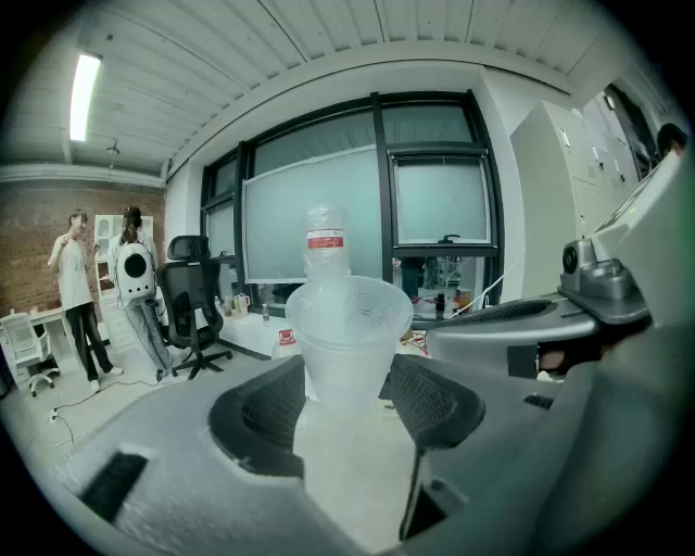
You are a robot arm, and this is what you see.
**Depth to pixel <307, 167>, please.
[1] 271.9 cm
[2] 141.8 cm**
2

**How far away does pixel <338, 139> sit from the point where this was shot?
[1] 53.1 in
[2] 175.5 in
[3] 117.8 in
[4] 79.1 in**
1

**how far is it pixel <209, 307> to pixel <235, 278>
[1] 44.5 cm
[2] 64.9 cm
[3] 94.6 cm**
3

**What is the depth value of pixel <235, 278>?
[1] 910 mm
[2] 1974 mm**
2

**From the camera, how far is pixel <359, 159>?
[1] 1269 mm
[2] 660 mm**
1

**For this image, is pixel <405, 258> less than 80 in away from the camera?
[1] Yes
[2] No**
1

